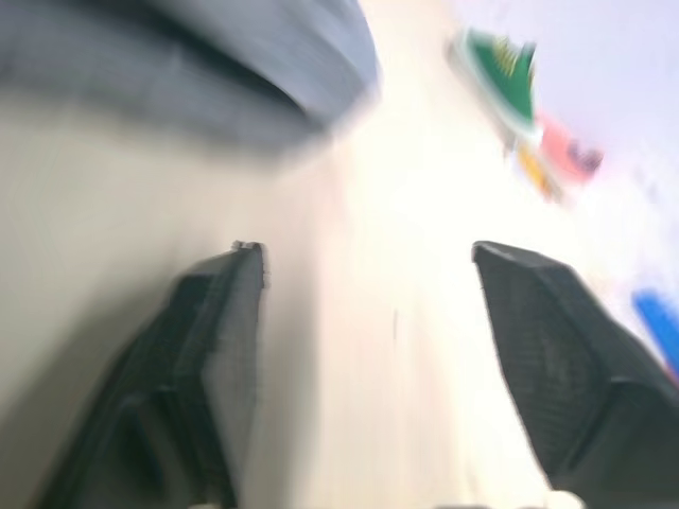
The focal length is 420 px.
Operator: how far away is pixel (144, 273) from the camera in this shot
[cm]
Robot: The camera is 10.0 cm from pixel (144, 273).
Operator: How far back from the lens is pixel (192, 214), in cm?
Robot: The camera is 11.5 cm from pixel (192, 214).
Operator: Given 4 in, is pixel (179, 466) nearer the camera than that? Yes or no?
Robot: yes
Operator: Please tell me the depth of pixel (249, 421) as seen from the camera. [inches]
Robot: Its depth is about 3.0 in.
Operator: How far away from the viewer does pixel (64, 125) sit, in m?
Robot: It's 0.098 m away.
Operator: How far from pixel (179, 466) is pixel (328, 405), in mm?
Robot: The distance is about 69 mm.
